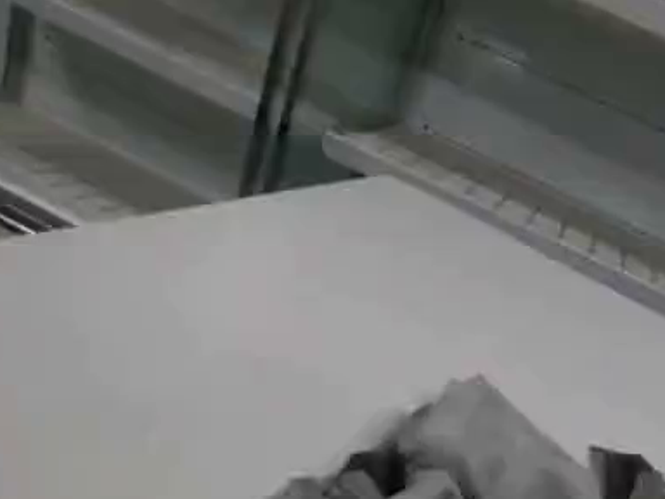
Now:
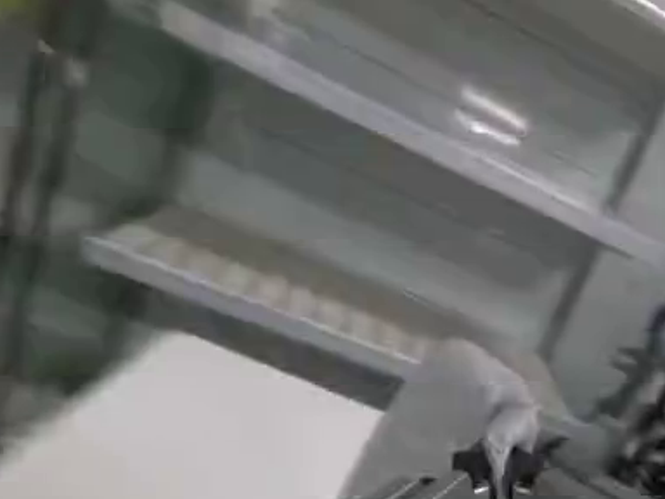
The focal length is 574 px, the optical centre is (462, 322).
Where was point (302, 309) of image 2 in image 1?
[513, 214]
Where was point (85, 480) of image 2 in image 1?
[282, 231]
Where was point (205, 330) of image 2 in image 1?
hidden
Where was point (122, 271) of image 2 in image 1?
[352, 165]
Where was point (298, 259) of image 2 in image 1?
[515, 181]
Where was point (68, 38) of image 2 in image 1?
out of view
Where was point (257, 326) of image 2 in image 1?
hidden
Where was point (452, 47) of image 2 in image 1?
out of view
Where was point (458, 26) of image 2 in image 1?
out of view
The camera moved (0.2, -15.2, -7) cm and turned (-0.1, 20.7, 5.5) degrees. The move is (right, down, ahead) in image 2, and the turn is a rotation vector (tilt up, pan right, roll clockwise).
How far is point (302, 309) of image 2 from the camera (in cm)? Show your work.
Same point in image 1: (513, 214)
Lens distortion: small
Corrected for the turn = (513, 214) rotated by (0.1, -20.7, -5.5) degrees = (290, 215)
Disparity in y = 215 - 309 = -94 px
Pixels from centre = 215 - 322 = -107 px
Depth = (focal length * move down - pixels from centre * move ahead) / disparity = (574 * (-15.2) - (-107) * (-7)) / (-94) = (-8724.8 - 749) / (-94) = -9473.8 / (-94) = 100.8 cm
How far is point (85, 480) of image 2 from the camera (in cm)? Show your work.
Same point in image 1: (282, 231)
Lens distortion: small
Corrected for the turn = (282, 231) rotated by (0.1, -20.7, -5.5) degrees = (1, 243)
Disparity in y = 243 - 480 = -237 px
Pixels from centre = 243 - 322 = -79 px
Depth = (focal length * move down - pixels from centre * move ahead) / disparity = (574 * (-15.2) - (-79) * (-7)) / (-237) = (-8724.8 - 553) / (-237) = -9277.8 / (-237) = 39.1 cm
